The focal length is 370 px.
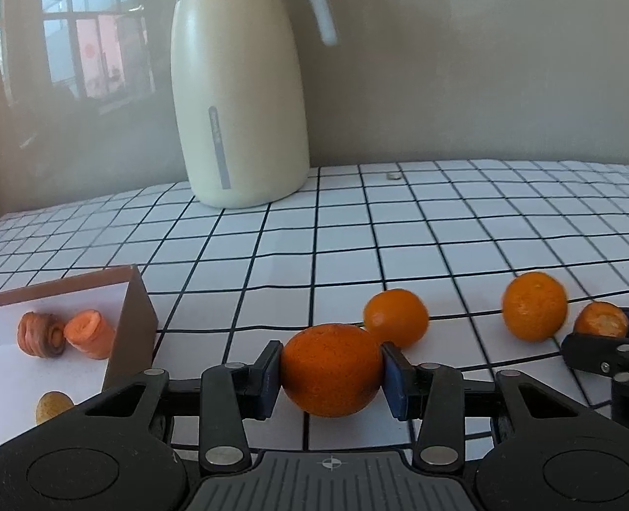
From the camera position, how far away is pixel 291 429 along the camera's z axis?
6.12 inches

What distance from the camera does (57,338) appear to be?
19.3 centimetres

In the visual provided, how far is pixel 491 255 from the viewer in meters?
0.254

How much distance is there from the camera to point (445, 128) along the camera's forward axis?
428 millimetres

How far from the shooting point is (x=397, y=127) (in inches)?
17.01

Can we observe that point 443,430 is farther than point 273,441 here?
No

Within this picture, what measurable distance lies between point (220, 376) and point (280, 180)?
11.14 inches

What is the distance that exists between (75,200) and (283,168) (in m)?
0.378

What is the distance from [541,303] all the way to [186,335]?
206 millimetres

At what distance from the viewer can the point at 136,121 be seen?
432 mm

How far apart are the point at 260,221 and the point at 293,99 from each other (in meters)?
0.125

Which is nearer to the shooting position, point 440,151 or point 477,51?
point 477,51

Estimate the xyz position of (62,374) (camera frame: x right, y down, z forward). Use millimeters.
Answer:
(-160, 74, 182)

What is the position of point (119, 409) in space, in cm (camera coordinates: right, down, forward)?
(-5.1, 3.9, 7.9)

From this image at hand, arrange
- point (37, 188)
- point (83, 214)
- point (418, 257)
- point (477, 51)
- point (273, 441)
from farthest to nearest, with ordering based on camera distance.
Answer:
1. point (37, 188)
2. point (83, 214)
3. point (477, 51)
4. point (418, 257)
5. point (273, 441)

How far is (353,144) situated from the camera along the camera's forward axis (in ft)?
1.465

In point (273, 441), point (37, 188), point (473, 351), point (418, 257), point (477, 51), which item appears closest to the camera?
point (273, 441)

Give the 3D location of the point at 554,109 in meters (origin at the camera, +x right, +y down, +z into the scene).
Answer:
(0.328, -0.205, 0.397)

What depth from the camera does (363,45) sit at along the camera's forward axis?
1.248 feet

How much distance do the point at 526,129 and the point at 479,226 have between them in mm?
243

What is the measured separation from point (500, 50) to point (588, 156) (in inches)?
8.53

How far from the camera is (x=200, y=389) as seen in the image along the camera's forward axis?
0.090 metres

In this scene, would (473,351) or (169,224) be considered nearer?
(473,351)
